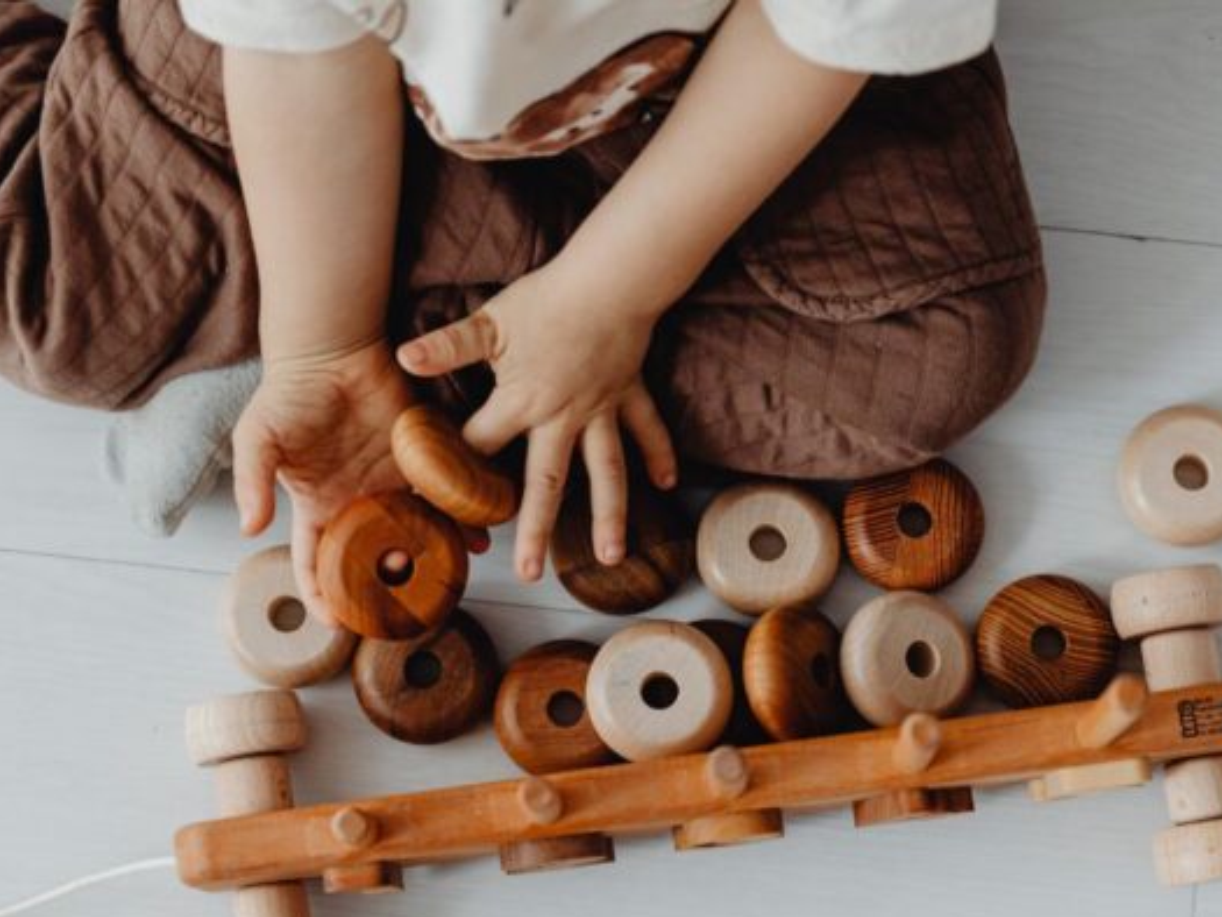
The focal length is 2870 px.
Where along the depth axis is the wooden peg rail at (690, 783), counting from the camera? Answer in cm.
I'd say 98.5 centimetres.
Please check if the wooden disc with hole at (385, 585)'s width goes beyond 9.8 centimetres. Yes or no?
no
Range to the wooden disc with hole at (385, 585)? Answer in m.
It's about 0.993 metres away.
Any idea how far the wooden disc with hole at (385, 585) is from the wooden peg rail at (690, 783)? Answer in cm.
I'd say 12.6 centimetres.
